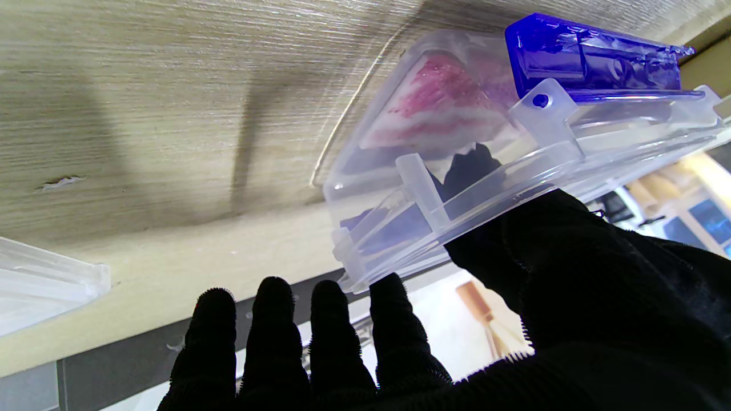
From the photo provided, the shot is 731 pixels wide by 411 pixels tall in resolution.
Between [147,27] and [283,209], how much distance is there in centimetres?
14.1

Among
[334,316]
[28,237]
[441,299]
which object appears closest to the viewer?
[334,316]

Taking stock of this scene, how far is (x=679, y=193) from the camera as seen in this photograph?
1218 mm

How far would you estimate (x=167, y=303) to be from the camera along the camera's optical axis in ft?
1.039

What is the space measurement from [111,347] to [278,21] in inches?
18.34

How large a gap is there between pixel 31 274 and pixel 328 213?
0.171 meters

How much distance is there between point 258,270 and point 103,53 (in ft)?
0.913

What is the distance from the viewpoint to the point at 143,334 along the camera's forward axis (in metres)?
0.401

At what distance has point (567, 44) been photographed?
0.378 ft

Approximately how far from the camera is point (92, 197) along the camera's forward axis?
0.123m

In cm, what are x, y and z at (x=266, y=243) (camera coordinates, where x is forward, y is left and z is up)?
(26.1, 7.3, -3.0)

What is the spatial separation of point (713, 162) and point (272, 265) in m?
1.777

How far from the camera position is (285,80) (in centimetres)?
10.7

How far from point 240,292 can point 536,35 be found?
394 millimetres

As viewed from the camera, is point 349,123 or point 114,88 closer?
point 114,88

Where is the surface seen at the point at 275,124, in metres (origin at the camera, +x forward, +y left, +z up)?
(0.126, 0.032, 0.033)

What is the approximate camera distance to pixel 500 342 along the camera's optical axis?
2.136 feet

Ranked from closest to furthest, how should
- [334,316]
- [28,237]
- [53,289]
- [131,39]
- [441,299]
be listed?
1. [131,39]
2. [334,316]
3. [28,237]
4. [53,289]
5. [441,299]

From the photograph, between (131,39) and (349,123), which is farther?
(349,123)

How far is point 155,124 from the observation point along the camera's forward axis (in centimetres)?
10.3

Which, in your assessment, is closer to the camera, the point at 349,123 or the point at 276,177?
the point at 349,123

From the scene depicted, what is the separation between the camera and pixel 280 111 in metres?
0.120

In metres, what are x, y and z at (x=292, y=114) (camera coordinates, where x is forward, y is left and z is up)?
(0.125, 0.025, 0.037)
